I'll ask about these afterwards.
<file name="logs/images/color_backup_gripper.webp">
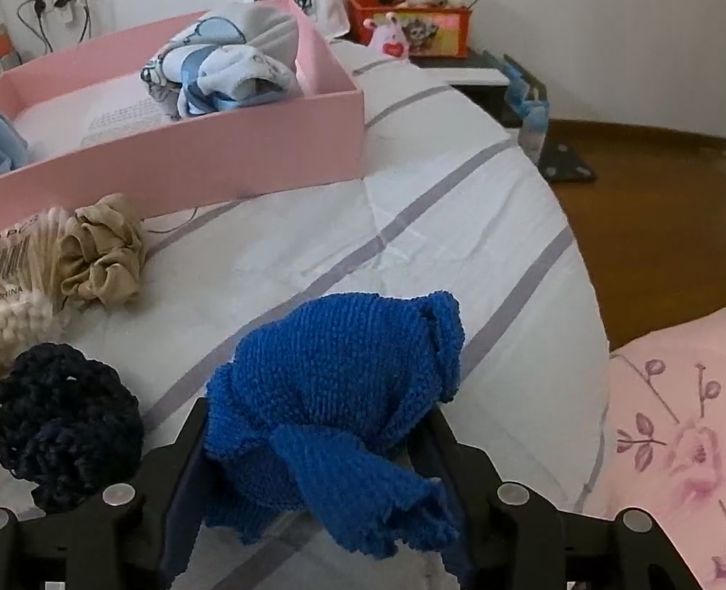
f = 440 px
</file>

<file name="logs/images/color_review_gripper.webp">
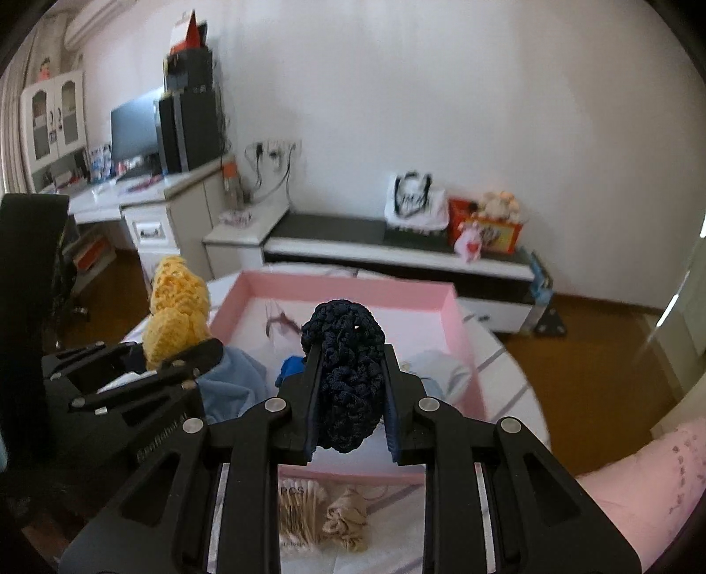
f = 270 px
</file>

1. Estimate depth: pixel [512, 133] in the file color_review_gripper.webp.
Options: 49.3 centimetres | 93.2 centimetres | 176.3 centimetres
93.2 centimetres
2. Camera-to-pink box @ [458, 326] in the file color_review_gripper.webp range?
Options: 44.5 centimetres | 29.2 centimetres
29.2 centimetres
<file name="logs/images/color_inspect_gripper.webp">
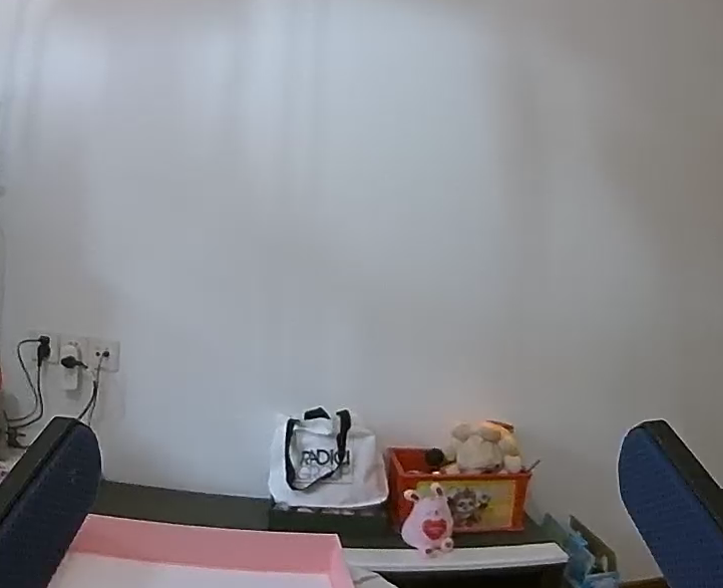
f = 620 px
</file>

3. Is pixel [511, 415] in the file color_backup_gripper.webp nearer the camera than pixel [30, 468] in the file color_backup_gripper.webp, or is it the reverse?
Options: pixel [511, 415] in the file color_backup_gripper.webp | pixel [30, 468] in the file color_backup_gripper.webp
pixel [30, 468] in the file color_backup_gripper.webp
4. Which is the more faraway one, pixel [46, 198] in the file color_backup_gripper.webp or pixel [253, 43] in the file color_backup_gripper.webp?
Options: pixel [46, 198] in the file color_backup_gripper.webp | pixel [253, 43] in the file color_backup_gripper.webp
pixel [253, 43] in the file color_backup_gripper.webp
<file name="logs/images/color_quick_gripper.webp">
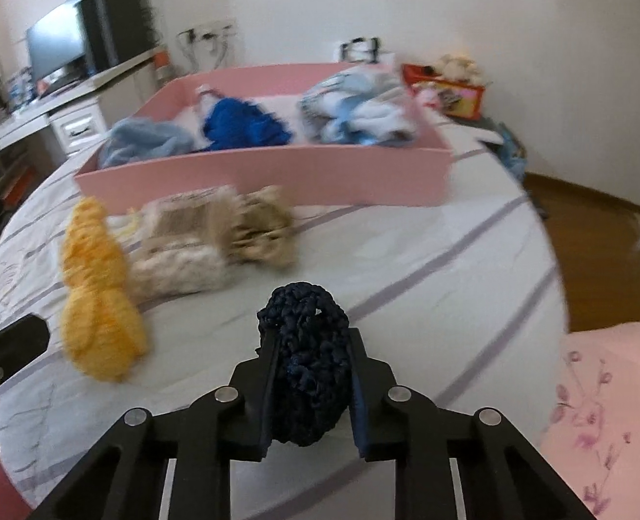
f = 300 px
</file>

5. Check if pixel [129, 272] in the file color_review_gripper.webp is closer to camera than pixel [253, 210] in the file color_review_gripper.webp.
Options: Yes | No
No
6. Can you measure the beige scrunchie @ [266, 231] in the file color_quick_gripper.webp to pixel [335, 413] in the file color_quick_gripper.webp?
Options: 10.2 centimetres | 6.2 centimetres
10.2 centimetres
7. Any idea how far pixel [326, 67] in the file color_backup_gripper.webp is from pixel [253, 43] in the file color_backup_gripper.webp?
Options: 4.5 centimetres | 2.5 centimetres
4.5 centimetres
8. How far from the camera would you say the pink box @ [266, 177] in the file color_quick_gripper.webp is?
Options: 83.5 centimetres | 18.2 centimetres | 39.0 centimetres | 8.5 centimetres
18.2 centimetres
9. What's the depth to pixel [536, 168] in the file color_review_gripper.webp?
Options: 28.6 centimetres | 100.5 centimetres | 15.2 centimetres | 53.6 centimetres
100.5 centimetres
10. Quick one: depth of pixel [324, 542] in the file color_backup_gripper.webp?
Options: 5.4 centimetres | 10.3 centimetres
10.3 centimetres
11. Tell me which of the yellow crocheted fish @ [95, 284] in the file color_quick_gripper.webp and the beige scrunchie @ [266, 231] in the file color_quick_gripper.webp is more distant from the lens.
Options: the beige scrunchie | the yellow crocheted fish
the beige scrunchie
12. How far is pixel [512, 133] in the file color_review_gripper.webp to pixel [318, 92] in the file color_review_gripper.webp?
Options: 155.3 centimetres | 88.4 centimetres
88.4 centimetres
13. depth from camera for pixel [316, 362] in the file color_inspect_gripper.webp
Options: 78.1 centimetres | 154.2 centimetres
154.2 centimetres
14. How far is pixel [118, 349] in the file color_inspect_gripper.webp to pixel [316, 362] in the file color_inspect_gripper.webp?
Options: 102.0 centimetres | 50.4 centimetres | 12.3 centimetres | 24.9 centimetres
50.4 centimetres
